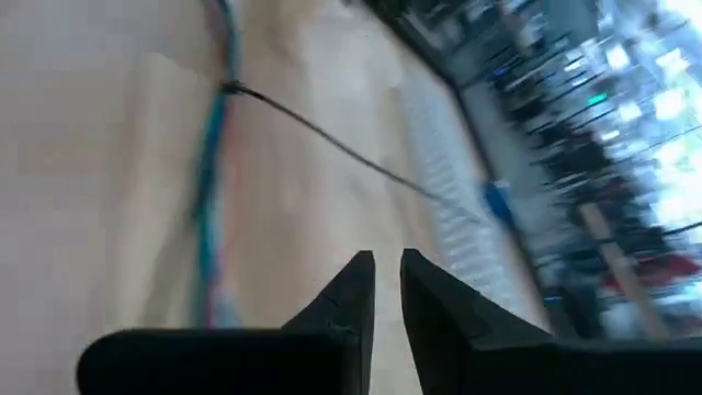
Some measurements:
* **the spot at (531,40) depth estimate:** 3092 mm
* **closest between the spot at (185,92) and the spot at (246,110):** The spot at (185,92)
* **the spot at (301,270) distance from lens:** 219 mm
* **viewer distance to the spot at (363,99):** 410 mm
* **lens-to-spot at (590,115) distance:** 2863 mm
